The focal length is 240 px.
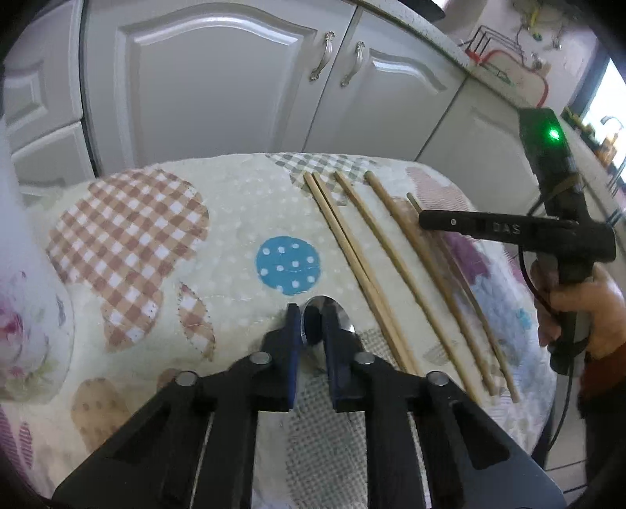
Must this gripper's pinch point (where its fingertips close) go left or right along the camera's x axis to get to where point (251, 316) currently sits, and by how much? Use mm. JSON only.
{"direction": "left", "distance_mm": 31}

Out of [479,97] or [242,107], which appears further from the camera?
[479,97]

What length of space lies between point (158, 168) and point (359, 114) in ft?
1.57

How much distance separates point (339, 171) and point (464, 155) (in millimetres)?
601

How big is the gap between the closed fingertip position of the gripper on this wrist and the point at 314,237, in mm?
60

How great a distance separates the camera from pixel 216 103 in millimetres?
330

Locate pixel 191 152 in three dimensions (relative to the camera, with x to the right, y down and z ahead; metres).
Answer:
(-0.225, -0.196, 0.387)

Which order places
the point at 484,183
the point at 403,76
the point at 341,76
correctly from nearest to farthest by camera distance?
the point at 341,76
the point at 403,76
the point at 484,183

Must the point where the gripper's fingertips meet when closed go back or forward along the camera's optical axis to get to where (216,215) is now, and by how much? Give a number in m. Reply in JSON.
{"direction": "forward", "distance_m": 0.022}

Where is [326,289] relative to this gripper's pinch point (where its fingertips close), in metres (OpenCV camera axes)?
(0.010, -0.014, 0.015)

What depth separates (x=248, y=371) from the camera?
73mm

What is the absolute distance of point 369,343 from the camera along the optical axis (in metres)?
0.13

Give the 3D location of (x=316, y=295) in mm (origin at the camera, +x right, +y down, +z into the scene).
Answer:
(4, 23, 141)

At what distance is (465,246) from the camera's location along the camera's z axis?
22.6 cm

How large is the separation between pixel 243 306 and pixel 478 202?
28.47 inches

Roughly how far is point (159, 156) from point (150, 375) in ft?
1.35

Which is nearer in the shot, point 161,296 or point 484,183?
point 161,296

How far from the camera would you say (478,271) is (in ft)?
0.68

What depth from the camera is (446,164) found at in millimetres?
640

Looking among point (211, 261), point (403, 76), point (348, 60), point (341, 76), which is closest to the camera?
point (211, 261)

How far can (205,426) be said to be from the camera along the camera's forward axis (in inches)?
2.37

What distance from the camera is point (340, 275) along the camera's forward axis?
0.508 ft

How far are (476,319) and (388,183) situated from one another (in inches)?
6.49

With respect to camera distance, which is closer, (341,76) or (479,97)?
(341,76)

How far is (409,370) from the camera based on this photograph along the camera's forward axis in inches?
4.85

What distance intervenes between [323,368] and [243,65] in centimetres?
42.3

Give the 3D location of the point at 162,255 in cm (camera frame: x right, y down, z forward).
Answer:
(-8.8, 0.0, 12.5)
